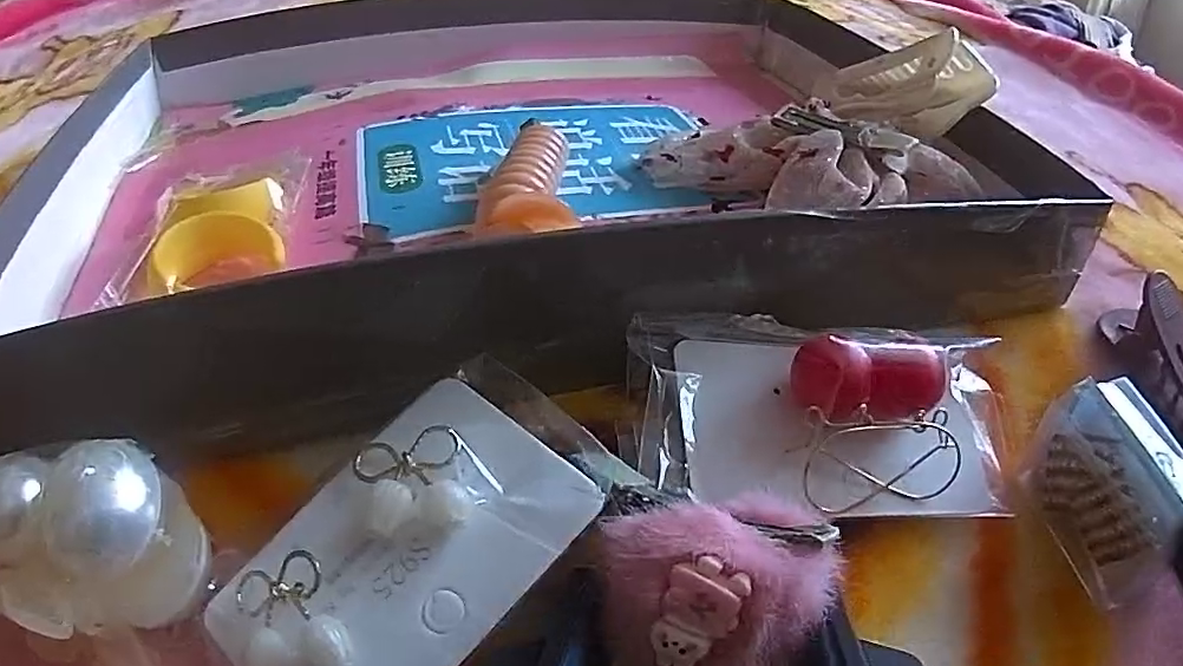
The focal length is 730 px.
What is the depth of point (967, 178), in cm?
21.1
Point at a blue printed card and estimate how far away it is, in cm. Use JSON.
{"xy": [419, 169], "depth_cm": 20.4}
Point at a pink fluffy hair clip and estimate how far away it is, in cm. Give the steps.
Location: (708, 606)
Opposite edges: (598, 566), (813, 630)
Size in the image = √((813 − 598)² + (630 − 566)²) = 224 px
Actual size ≈ 3.2 cm
Depth = focal length × actual size / size in the image = 730 × 3.2 / 224 = 10.4 cm
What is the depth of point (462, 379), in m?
0.129
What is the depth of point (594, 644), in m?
0.103
